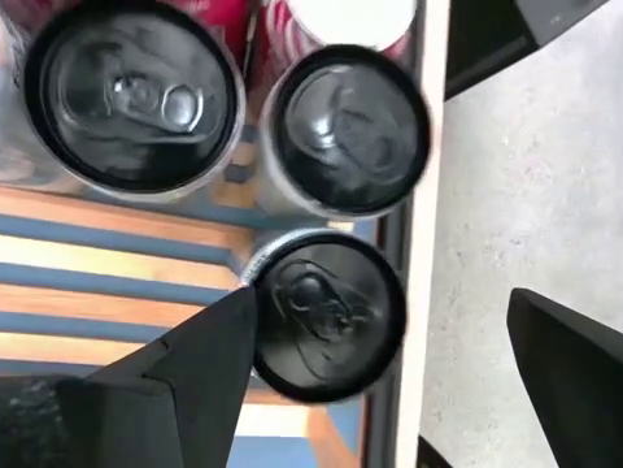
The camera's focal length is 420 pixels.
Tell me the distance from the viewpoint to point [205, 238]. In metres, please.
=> 0.266 m
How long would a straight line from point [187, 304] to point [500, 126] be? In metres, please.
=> 1.108 m
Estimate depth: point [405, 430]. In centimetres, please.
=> 28.0 cm
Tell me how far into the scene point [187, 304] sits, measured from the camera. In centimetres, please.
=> 26.4 cm
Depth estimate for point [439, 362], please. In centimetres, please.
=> 106.4 cm
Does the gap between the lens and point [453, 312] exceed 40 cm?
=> yes
